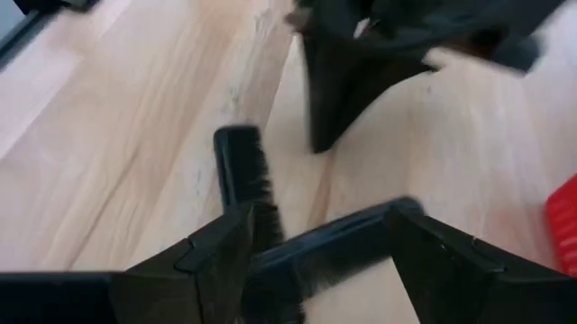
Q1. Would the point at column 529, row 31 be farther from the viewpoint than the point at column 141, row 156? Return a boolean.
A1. false

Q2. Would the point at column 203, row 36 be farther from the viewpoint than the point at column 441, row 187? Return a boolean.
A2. true

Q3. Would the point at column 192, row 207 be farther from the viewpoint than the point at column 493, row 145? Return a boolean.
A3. false

